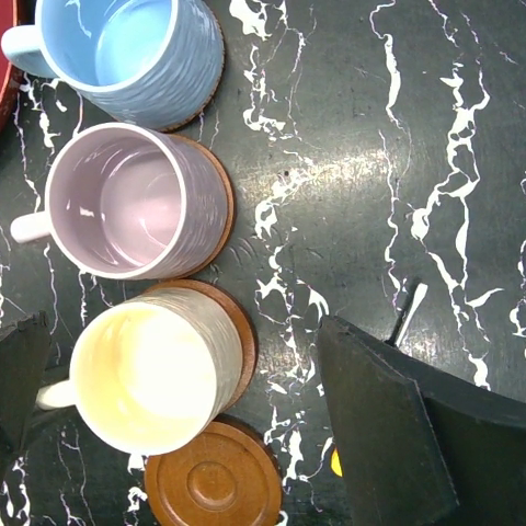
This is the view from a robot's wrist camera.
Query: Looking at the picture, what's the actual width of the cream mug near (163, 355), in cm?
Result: 9.3
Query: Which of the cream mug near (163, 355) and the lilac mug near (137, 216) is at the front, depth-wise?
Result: cream mug
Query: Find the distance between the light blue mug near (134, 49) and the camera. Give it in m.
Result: 0.340
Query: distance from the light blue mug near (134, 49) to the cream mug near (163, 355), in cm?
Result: 21.7
